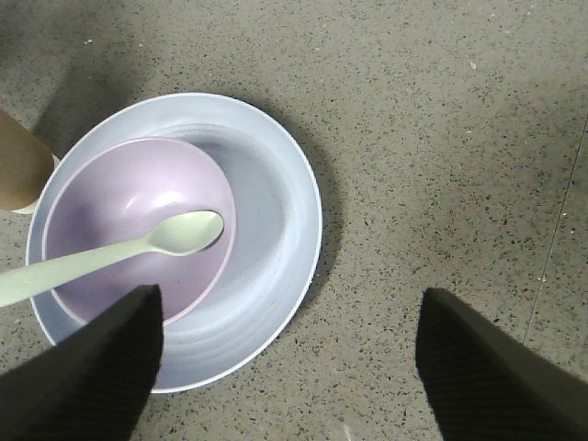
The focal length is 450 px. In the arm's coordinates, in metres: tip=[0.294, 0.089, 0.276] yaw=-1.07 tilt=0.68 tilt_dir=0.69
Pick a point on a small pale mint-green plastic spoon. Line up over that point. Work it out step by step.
Small pale mint-green plastic spoon: at (182, 234)
Spot straight below the gripper: (334, 332)
Offset right in the image ≈ -0.109 m
Offset up in the image ≈ 0.067 m
Image right, in the arm's axes = (cos(yaw), sin(yaw)) = (cos(-1.07), sin(-1.07)) = (0.480, -0.877)
Image up, in the arm's axes = (-sin(yaw), cos(yaw)) = (0.877, 0.480)
Move = offset right * image right + offset up * image up = -0.109 * (0.480, -0.877) + 0.067 * (0.877, 0.480) = (0.006, 0.128) m
Goal = tip + move = (0.294, 0.089) + (0.006, 0.128) = (0.300, 0.217) m
Length of the move = sqrt(0.006^2 + 0.128^2) = 0.128 m
Already lined up (within 0.02 m)? 0.128 >= 0.02, so no
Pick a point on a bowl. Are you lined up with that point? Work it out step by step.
Bowl: at (141, 181)
Spot straight below the gripper: (334, 332)
Offset right in the image ≈ -0.147 m
Offset up in the image ≈ 0.110 m
Image right, in the arm's axes = (cos(yaw), sin(yaw)) = (cos(-1.07), sin(-1.07)) = (0.480, -0.877)
Image up, in the arm's axes = (-sin(yaw), cos(yaw)) = (0.877, 0.480)
Move = offset right * image right + offset up * image up = -0.147 * (0.480, -0.877) + 0.110 * (0.877, 0.480) = (0.026, 0.182) m
Goal = tip + move = (0.294, 0.089) + (0.026, 0.182) = (0.320, 0.271) m
Length of the move = sqrt(0.026^2 + 0.182^2) = 0.184 m
Lined up (within 0.02 m)? 0.184 >= 0.02, so no
